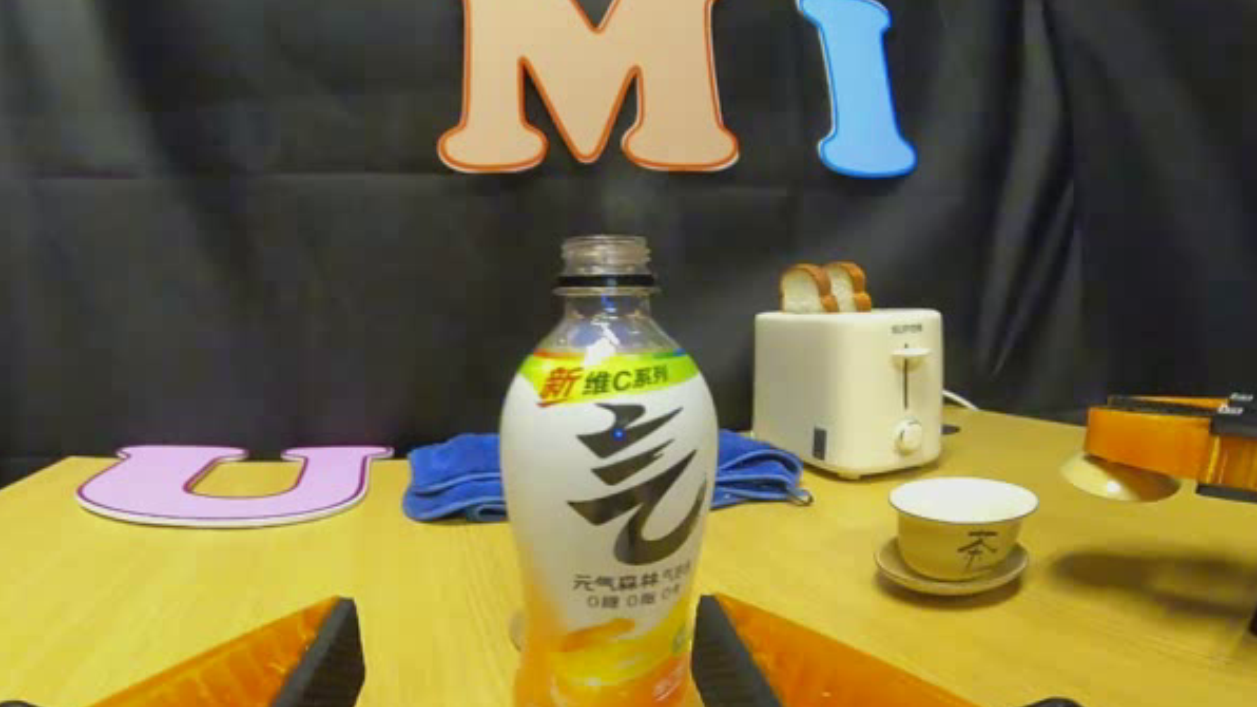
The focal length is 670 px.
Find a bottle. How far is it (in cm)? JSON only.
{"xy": [604, 427], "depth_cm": 15.9}
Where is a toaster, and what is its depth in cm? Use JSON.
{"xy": [846, 378], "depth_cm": 61.3}
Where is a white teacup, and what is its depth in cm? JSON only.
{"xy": [960, 511], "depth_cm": 32.1}
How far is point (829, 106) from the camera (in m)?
0.837
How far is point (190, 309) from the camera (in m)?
0.729
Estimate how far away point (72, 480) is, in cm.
59.6
